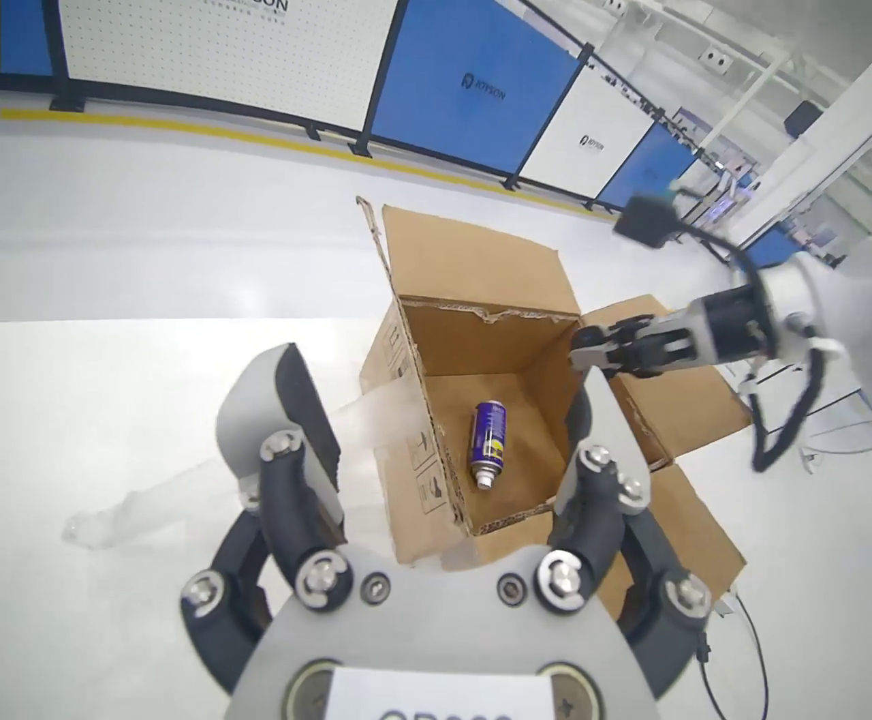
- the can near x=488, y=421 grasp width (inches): 1.7
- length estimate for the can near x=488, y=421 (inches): 4.6
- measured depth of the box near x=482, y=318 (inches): 16.1
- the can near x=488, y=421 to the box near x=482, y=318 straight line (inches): 5.5
